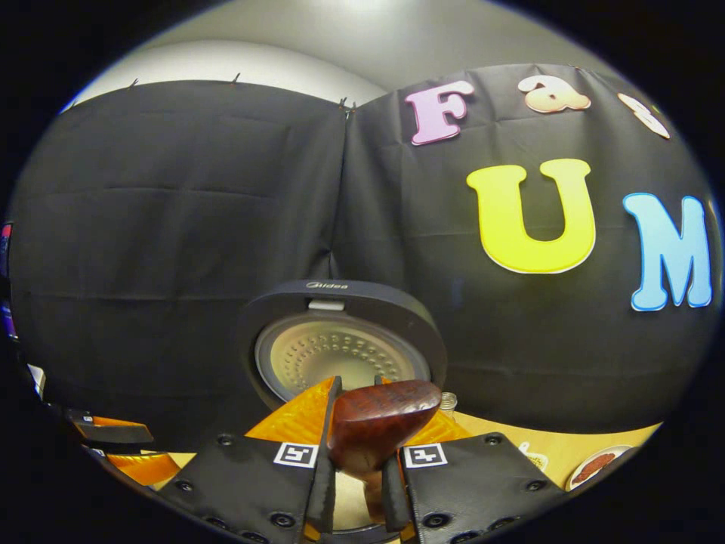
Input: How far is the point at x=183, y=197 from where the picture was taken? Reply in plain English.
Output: 25.0 in.
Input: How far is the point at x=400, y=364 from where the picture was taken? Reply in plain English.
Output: 8.8 in.
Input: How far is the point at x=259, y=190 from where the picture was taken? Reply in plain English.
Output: 31.6 in.
